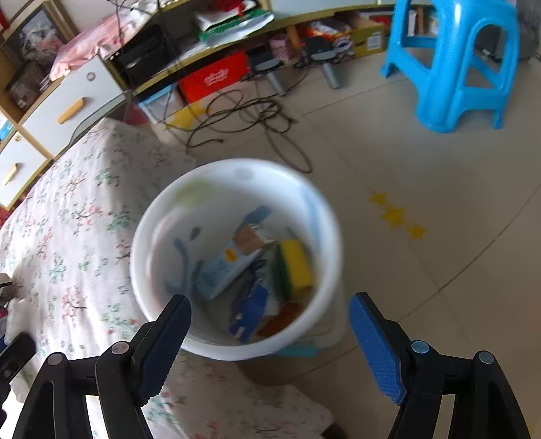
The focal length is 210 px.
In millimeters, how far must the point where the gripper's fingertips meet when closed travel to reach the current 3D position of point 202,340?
78

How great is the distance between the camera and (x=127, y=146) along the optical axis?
29.1 centimetres

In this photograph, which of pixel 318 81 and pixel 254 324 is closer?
pixel 254 324

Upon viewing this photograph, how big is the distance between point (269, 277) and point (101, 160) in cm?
29.0

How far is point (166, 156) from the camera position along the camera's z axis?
1.243 feet

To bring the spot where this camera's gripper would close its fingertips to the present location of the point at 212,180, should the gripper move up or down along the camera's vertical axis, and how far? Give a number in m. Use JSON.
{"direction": "up", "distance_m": 0.085}

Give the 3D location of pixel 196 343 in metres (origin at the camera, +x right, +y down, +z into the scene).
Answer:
(-0.054, 0.085, 0.150)

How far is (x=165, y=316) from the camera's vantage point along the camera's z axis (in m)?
0.089

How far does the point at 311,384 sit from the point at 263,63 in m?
0.811

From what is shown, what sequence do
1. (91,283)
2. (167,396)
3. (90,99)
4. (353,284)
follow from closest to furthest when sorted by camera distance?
(167,396)
(91,283)
(353,284)
(90,99)

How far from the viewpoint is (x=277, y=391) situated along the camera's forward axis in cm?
25.8

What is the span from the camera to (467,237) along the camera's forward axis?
37.3 cm

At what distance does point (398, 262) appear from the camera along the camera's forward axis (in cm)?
38.7

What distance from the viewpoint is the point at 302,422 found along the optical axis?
209 millimetres

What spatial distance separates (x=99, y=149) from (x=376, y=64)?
93.6cm

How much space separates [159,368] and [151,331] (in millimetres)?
17

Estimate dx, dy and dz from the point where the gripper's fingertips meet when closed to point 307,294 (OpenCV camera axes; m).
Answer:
(0.042, 0.037, 0.120)

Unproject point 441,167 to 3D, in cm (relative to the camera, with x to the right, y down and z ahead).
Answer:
(43.0, -15.4, 44.4)

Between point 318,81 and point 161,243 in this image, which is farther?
point 318,81

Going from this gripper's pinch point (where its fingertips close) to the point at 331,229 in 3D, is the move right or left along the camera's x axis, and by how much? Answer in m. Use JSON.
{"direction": "right", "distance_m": 0.050}

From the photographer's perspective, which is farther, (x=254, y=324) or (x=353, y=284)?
(x=353, y=284)

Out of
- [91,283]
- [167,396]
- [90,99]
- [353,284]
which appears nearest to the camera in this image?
[167,396]

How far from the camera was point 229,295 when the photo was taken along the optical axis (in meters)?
0.278

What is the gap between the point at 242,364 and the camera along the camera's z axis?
374 millimetres

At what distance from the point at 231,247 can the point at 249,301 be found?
0.067 meters

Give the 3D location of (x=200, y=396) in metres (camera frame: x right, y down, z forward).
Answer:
(-0.055, 0.134, 0.143)

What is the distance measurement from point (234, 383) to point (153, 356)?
0.572ft
